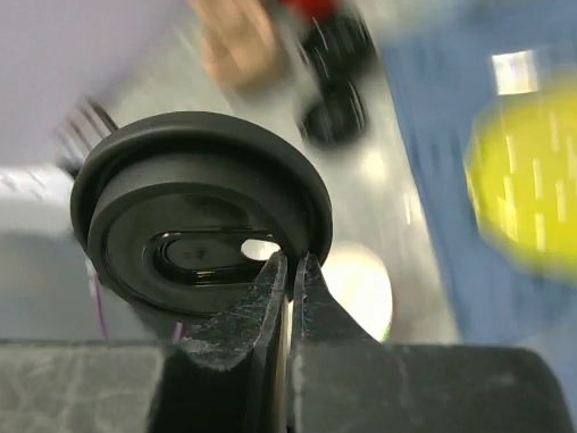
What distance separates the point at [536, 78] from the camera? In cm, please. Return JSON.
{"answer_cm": 48.1}

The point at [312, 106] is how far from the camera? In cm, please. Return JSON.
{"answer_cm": 57.9}

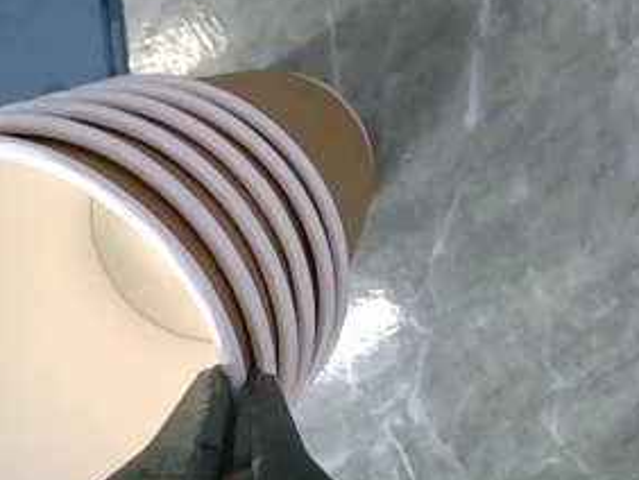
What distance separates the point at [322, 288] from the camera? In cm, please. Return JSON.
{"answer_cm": 17.7}

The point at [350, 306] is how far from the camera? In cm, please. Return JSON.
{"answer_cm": 31.3}

